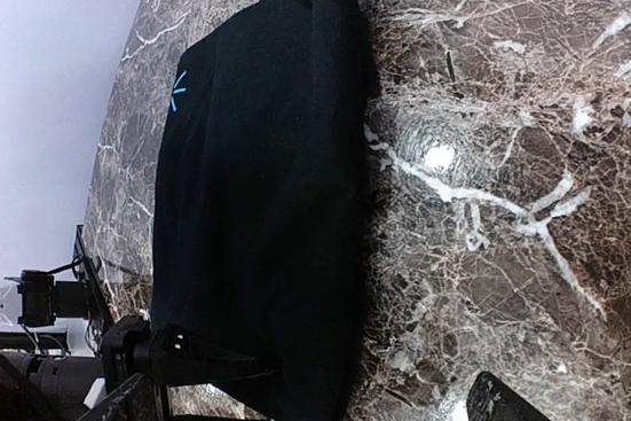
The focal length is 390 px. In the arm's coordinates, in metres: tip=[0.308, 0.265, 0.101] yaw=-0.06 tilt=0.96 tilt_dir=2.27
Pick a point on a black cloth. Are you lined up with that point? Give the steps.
Black cloth: pixel (260, 185)
Spot straight below the gripper: (456, 345)
Error right in the image: about -0.118 m
Error up in the image: about 0.088 m
Image right, in the arm's axes = (cos(yaw), sin(yaw)) = (cos(-0.06), sin(-0.06)) = (0.998, -0.060)
Image up, in the arm's axes = (-sin(yaw), cos(yaw)) = (0.060, 0.998)
Move = error right * image right + error up * image up = -0.118 * (0.998, -0.060) + 0.088 * (0.060, 0.998) = (-0.112, 0.095) m
New position = tip + move = (0.308, 0.265) + (-0.112, 0.095) = (0.196, 0.360) m
Length of the move = sqrt((-0.112)^2 + 0.095^2) = 0.147 m
Lined up (within 0.02 m)? 0.147 >= 0.02, so no
